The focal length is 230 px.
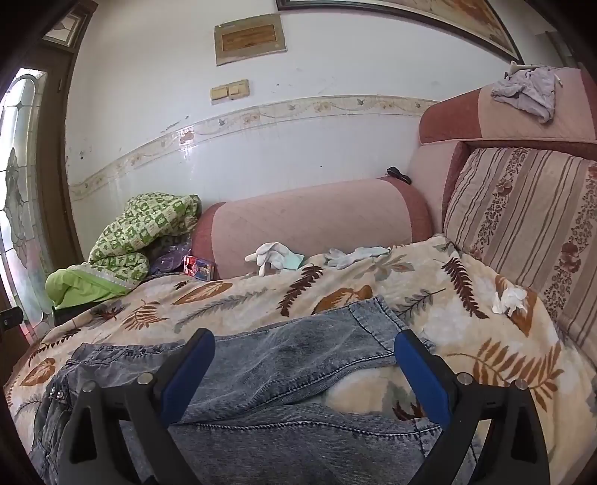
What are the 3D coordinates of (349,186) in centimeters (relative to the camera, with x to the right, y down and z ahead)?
(16.4, -26.8, 75.7)

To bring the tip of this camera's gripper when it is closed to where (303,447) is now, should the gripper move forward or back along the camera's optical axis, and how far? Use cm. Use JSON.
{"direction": "forward", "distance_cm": 2.4}

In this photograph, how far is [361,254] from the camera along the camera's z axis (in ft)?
2.058

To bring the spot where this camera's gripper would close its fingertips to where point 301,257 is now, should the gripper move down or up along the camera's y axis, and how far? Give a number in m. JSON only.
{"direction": "up", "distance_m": 0.052}

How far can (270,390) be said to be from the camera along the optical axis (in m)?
0.212

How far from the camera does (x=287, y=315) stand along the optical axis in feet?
1.372

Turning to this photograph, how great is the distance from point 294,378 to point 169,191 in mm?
990

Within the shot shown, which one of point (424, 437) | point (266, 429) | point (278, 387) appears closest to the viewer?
point (424, 437)

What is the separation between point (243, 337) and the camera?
35.5 centimetres

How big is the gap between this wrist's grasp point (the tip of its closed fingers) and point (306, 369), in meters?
0.133

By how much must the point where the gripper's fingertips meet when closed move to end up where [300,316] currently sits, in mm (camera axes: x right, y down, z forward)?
(-6, 62, 283)

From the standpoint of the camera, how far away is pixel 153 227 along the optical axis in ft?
2.069

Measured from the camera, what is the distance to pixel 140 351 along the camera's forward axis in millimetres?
317

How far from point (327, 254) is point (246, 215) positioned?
281 mm

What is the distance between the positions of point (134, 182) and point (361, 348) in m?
1.169

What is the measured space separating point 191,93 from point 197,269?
0.811 metres

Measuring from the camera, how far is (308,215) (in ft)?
2.214

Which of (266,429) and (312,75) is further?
(312,75)

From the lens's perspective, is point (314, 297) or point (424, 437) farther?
point (314, 297)

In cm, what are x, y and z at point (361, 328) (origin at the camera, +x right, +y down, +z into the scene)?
(8.9, 9.8, 33.0)

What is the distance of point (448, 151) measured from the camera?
628 millimetres

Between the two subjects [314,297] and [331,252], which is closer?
[314,297]

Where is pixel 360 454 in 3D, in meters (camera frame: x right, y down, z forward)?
(0.049, 0.162, 0.139)

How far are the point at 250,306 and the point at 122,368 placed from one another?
0.954 ft

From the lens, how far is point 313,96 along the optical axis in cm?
78.2

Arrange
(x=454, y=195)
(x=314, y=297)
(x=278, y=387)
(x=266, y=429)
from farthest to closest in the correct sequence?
(x=454, y=195) → (x=314, y=297) → (x=278, y=387) → (x=266, y=429)

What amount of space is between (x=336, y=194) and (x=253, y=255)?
1.060ft
